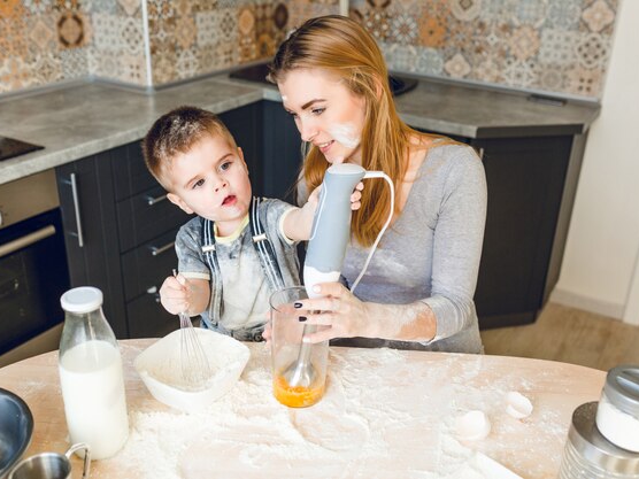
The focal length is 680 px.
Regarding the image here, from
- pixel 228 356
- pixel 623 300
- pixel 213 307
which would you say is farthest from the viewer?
pixel 623 300

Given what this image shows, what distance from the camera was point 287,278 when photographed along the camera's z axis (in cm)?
137

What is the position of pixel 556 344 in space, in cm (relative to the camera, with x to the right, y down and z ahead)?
(93, 41, 265)

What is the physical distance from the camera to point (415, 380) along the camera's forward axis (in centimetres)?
111

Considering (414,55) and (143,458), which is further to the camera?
(414,55)

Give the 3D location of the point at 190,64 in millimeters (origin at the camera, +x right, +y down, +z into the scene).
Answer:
(-512, -692, 2711)

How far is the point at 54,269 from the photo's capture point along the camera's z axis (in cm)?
202

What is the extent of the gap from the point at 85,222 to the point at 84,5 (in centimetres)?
100

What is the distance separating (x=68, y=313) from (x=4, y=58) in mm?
1806

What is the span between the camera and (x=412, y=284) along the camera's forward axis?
57.0 inches

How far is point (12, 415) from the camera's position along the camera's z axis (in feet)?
2.95

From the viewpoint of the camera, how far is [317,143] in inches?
53.0

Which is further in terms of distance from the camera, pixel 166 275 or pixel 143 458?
pixel 166 275

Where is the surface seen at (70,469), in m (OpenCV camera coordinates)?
(-0.29, 0.27, 0.80)

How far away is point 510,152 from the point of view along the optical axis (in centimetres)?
233

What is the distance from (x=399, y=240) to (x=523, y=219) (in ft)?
3.92

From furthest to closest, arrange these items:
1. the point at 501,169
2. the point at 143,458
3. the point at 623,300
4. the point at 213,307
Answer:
the point at 623,300 → the point at 501,169 → the point at 213,307 → the point at 143,458

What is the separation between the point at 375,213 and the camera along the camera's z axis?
1392 millimetres

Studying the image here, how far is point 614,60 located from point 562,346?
1092mm

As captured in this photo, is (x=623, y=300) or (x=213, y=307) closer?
(x=213, y=307)

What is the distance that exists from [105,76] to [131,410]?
193 cm

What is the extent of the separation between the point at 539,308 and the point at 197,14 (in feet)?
5.87

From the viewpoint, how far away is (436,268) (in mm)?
1324
